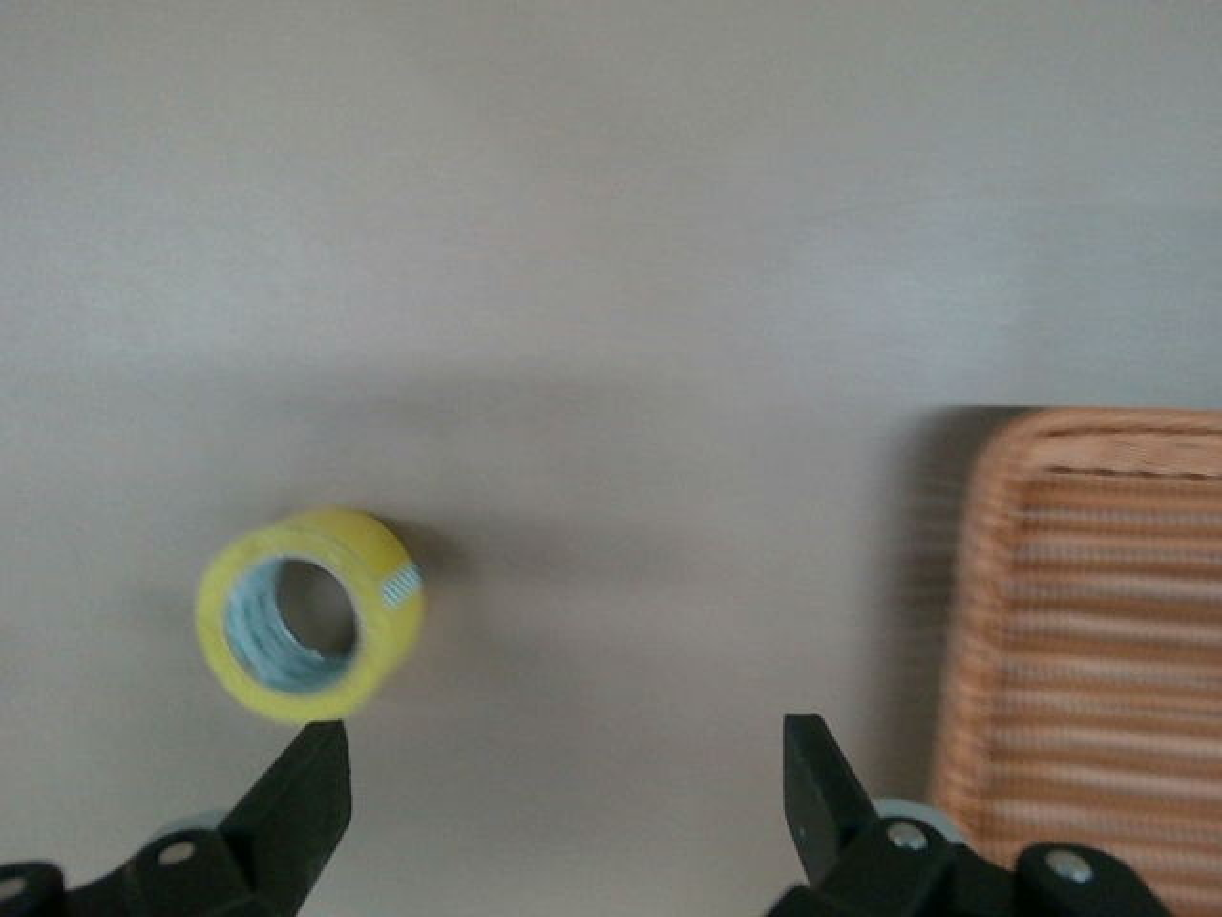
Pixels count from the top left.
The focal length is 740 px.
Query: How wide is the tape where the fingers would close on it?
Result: 4.7 in
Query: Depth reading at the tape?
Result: 15.9 in
